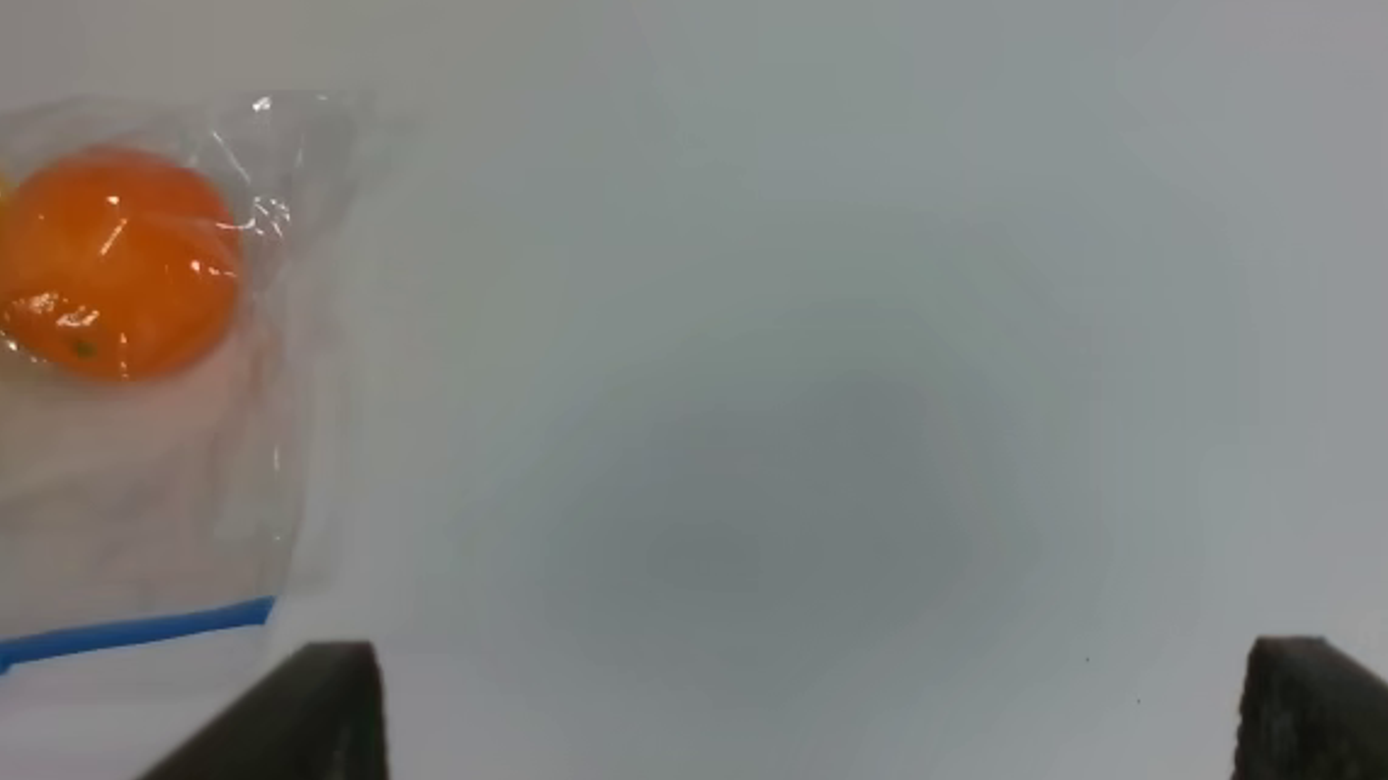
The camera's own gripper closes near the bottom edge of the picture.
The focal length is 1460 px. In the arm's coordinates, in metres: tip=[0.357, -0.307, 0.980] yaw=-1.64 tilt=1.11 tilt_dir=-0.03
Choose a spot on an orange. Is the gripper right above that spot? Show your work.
Orange: pixel (113, 258)
Where the gripper would land: below the image
Offset right in the image ≈ -0.222 m
Offset up in the image ≈ 0.276 m
Image right, in the arm's axes = (cos(yaw), sin(yaw)) = (cos(-1.64), sin(-1.64)) = (-0.069, -0.998)
Image up, in the arm's axes = (-sin(yaw), cos(yaw)) = (0.998, -0.069)
Move = offset right × image right + offset up × image up = -0.222 × (-0.069, -0.998) + 0.276 × (0.998, -0.069) = (0.291, 0.203) m
Goal = tip + move = (0.357, -0.307) + (0.291, 0.203) = (0.648, -0.104) m
Distance to move = √(0.291² + 0.203²) = 0.355 m
Lined up (within 0.02 m)? 0.355 ≥ 0.02, so no
